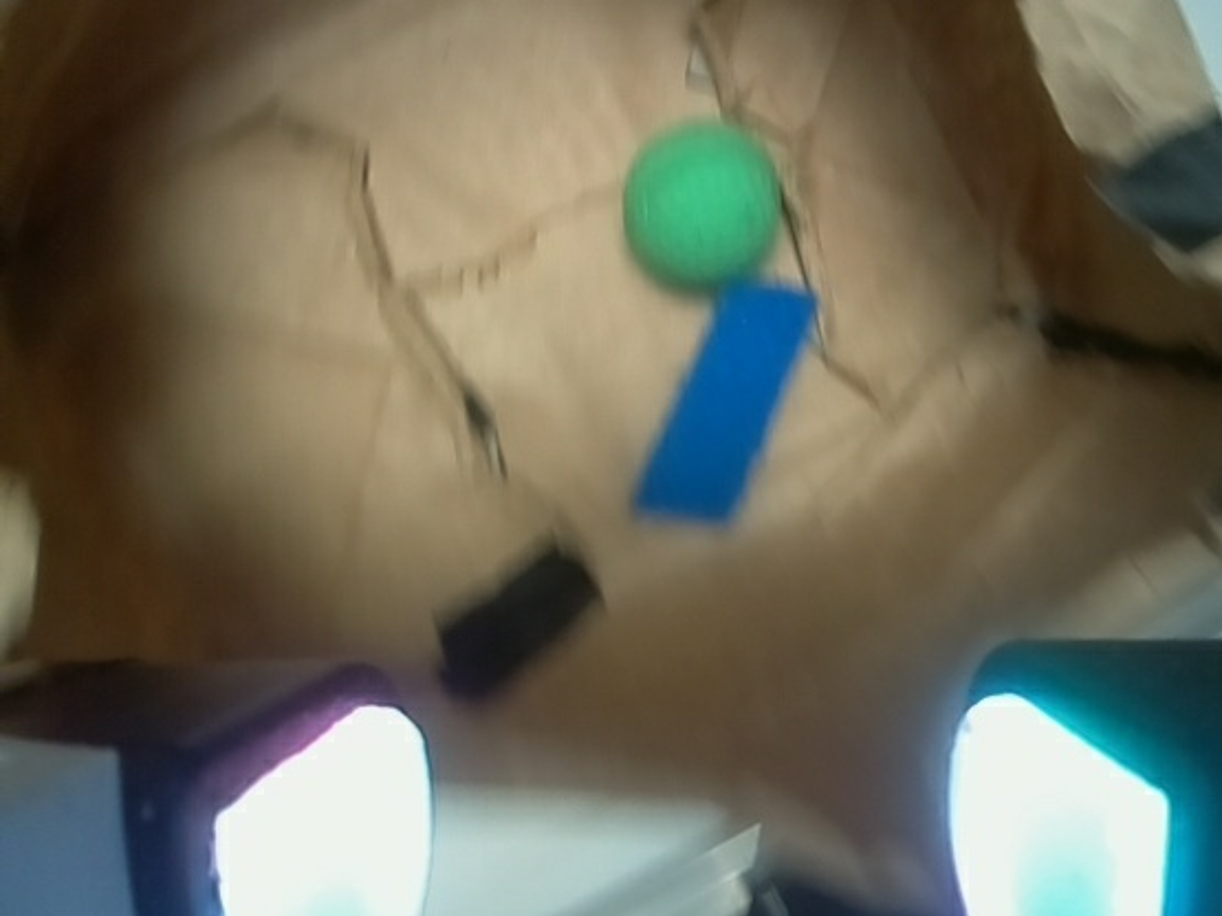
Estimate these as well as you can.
Let's figure out how wide the green ball is. Answer in cm. Round it.
Answer:
About 4 cm.
How far apart, point to point, are the green ball at column 699, row 205 and the blue sponge at column 727, row 399, in cm? Round it.
Answer:
About 5 cm.
Tell me the distance from the camera to the blue sponge. Answer in cm. Round it.
Answer:
About 20 cm.
How far back from the lens is the green ball, in cm? Round it.
Answer:
About 17 cm.
